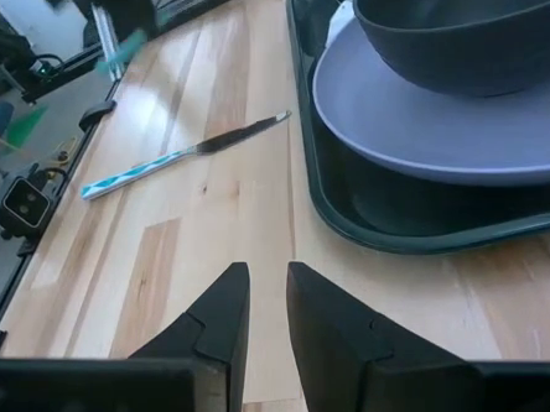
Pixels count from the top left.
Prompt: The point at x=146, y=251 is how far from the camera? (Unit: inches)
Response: 12.5

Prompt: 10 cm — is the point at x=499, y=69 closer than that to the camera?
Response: no

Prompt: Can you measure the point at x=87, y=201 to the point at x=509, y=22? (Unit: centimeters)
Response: 38.2

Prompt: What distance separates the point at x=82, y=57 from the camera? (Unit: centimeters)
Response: 76.4

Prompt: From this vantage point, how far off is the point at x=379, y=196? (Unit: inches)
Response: 10.3

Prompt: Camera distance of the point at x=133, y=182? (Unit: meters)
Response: 0.398

